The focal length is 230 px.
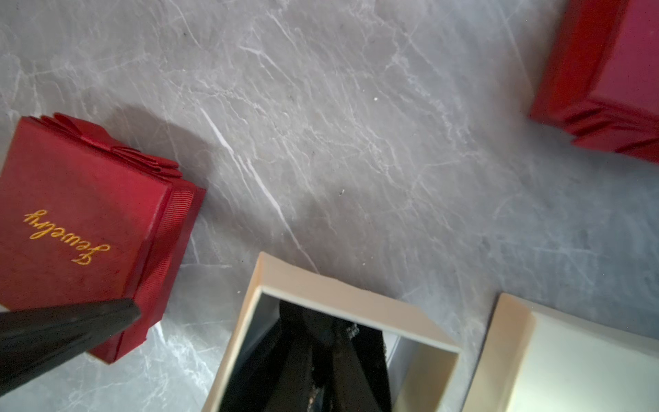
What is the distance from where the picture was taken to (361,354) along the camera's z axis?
0.090 metres

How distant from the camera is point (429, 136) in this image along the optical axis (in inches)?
5.11

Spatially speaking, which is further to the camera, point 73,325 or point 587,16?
point 587,16

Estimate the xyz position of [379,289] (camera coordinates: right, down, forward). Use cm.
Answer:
(3.3, 4.7, 13.3)

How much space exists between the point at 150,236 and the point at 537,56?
21.5 centimetres

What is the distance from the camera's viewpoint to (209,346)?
0.465 ft

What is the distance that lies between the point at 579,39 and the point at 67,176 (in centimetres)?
24.3

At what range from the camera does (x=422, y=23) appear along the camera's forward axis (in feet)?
0.423

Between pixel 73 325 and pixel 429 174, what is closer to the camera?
pixel 73 325

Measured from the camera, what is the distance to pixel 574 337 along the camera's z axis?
4.12 inches

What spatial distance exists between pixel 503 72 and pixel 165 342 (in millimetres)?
247

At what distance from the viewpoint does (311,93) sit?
13.4 cm

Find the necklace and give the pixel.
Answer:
(352, 331)

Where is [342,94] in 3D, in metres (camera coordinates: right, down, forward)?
(0.011, -0.057, 0.133)

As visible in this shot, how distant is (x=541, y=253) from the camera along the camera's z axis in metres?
0.126

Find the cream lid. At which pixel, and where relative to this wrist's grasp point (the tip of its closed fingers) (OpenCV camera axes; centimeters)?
(571, 356), offset (11.3, 1.5, 1.0)

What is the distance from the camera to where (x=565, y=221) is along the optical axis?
0.125 metres

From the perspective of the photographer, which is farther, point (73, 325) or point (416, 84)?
point (416, 84)

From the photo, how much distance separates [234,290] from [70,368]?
122 mm
